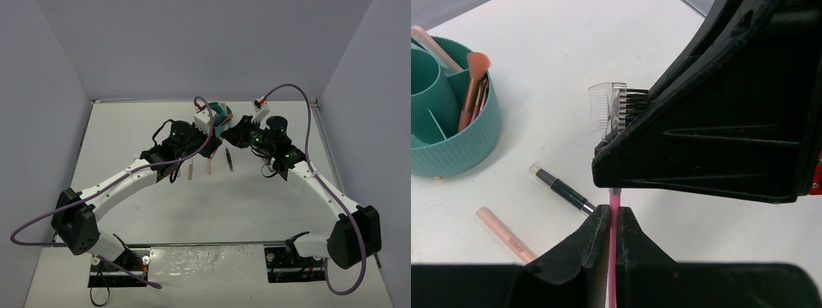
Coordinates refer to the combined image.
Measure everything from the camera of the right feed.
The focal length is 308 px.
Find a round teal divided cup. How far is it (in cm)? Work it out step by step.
Pixel: (452, 146)
Endpoints: (440, 62), (440, 176)
Apparent size = 176 − 62 = 114 px
Physical size ≈ 12.7 cm
Distance = focal length × physical size ÷ apparent size = 308 × 12.7 ÷ 114 = 34.3 cm
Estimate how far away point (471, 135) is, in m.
0.33
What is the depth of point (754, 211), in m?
0.45
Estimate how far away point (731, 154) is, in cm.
11.6
